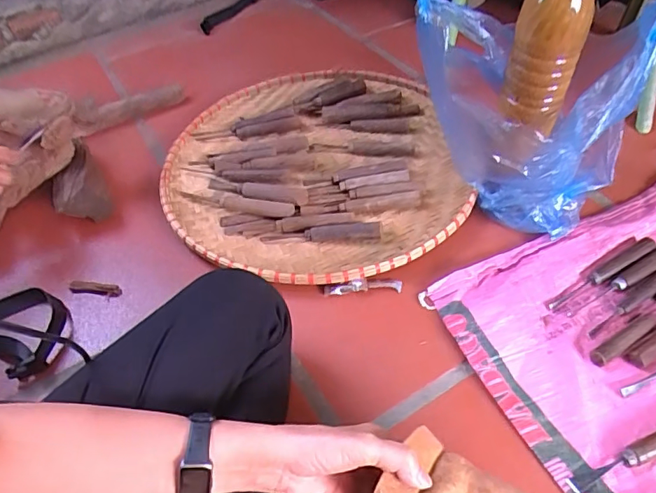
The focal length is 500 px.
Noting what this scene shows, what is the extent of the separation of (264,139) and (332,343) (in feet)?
1.34

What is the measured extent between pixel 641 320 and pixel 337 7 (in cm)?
115.4

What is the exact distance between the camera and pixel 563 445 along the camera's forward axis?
1.668 feet

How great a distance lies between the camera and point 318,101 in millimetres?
937

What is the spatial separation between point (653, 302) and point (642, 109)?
1.273ft

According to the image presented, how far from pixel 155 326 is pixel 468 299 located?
370mm

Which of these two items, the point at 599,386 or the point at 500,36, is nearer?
the point at 599,386

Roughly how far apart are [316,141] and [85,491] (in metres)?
0.63

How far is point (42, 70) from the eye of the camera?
111.5cm

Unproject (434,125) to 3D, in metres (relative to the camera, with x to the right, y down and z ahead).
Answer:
(0.188, -0.214, 0.876)

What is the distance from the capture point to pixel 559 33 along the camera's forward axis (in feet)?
1.99

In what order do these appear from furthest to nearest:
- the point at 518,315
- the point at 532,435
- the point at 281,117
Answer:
the point at 281,117
the point at 518,315
the point at 532,435

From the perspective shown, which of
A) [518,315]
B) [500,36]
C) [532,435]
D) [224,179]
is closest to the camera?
[532,435]

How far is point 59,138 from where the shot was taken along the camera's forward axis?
73.0cm

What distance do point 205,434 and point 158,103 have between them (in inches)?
27.74

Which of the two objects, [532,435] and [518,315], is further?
[518,315]

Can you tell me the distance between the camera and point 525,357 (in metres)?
0.57

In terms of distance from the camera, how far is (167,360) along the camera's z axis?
44.5 centimetres

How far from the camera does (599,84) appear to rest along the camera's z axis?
66.2 centimetres

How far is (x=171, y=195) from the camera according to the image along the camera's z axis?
756 millimetres

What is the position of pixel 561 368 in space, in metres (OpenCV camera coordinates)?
(0.266, 0.139, 0.566)

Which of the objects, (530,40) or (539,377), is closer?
(539,377)

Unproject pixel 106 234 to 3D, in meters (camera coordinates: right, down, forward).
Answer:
(-0.322, -0.018, 0.728)
